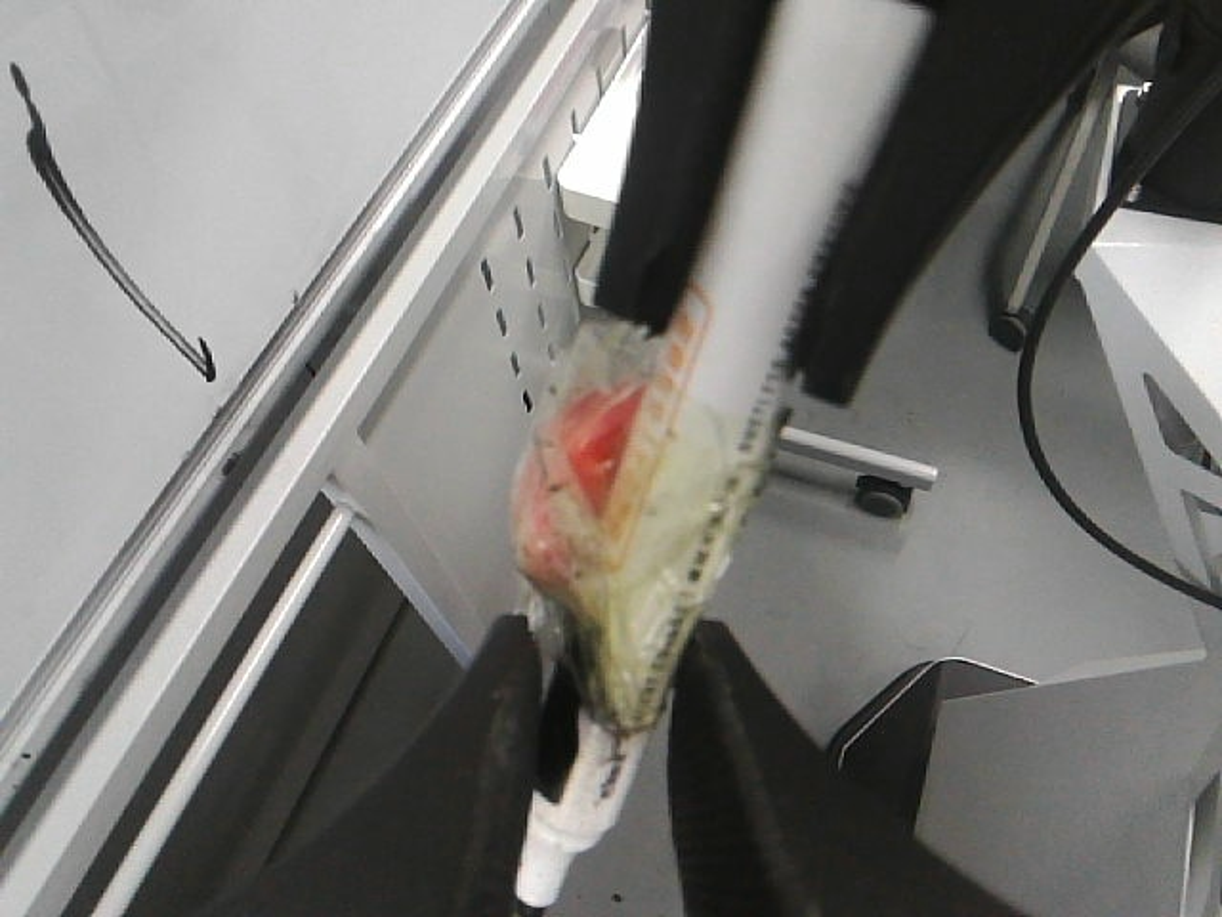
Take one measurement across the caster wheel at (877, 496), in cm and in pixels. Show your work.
Real size ~ 6.3 cm
Endpoints: (856, 491), (908, 504)
Size in the image = sqrt((908 - 856)**2 + (504 - 491)**2) = 54 px
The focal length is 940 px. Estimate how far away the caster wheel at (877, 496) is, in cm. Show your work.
Distance from the camera = focal length * real size / size in the image = 940 * 6.3 / 54 = 109.7 cm
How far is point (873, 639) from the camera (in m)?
1.095
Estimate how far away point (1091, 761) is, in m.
0.566
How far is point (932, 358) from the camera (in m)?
1.291
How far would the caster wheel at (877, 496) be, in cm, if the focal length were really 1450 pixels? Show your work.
Distance from the camera = focal length * real size / size in the image = 1450 * 6.3 / 54 = 169.2 cm
